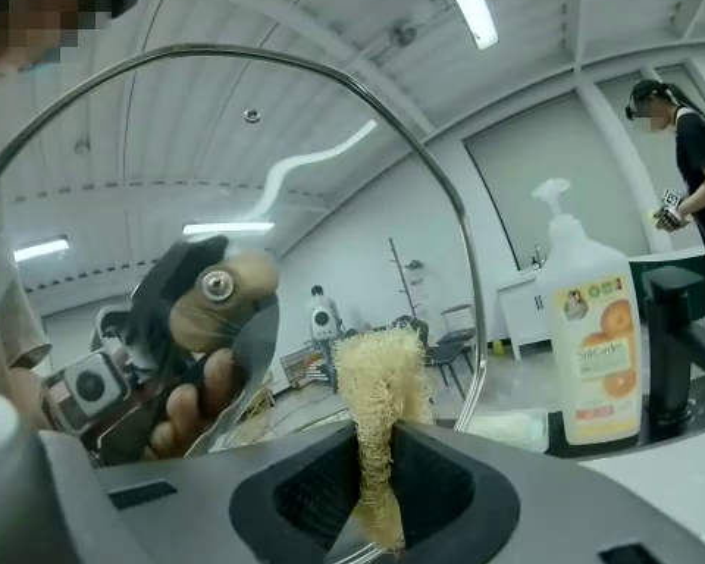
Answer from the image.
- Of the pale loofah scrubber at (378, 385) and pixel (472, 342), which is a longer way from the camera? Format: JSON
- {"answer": "pixel (472, 342)"}
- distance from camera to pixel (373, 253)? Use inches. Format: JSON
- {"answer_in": 131}
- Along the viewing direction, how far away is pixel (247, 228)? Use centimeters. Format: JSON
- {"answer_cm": 296}
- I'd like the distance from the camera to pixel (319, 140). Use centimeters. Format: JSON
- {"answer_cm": 235}
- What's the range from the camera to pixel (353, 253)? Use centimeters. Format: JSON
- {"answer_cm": 358}
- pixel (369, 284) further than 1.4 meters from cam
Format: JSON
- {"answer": true}
